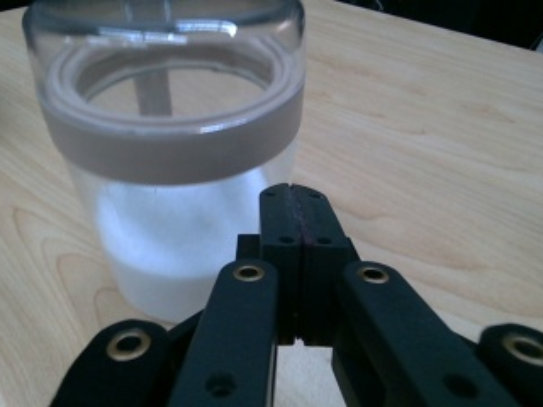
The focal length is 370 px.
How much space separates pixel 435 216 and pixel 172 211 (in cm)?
15.2

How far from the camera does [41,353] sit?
5.34 inches

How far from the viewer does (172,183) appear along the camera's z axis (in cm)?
9.5

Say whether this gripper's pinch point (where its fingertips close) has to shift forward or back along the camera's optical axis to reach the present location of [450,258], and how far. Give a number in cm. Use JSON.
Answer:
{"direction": "forward", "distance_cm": 6.9}

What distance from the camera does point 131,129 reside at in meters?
0.085

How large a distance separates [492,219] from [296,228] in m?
0.164

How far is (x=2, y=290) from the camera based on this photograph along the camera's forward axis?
0.503ft

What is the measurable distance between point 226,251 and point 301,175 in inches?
4.65

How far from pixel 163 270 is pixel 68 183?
118 mm

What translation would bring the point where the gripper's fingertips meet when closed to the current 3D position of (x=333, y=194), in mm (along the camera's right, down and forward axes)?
(30, -12, 99)

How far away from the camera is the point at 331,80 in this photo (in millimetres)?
317

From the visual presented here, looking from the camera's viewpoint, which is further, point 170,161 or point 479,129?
point 479,129

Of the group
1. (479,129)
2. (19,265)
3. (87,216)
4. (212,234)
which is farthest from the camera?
(479,129)

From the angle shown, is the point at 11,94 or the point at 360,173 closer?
the point at 360,173

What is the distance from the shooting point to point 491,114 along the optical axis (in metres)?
0.289

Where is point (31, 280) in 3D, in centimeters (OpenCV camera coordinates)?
(-10.6, 3.4, 15.8)

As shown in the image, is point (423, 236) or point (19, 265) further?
point (423, 236)

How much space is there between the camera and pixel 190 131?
8.6 cm

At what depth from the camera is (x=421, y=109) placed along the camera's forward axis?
0.289m

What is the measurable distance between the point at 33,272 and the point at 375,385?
158mm

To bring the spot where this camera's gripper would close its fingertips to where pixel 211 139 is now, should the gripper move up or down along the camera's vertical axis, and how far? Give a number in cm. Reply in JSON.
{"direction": "up", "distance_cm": 2.2}

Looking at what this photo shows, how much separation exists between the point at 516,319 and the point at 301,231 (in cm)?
12.9

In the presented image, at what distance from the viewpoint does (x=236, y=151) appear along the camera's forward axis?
0.094 meters

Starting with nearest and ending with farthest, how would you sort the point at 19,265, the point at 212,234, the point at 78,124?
the point at 78,124 < the point at 212,234 < the point at 19,265

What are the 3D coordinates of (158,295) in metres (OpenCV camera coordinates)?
(-0.042, 0.034, 0.135)

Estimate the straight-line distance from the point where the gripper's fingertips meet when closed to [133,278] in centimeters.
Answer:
6.3

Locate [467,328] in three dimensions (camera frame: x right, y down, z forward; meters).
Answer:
(0.081, 0.052, 0.155)
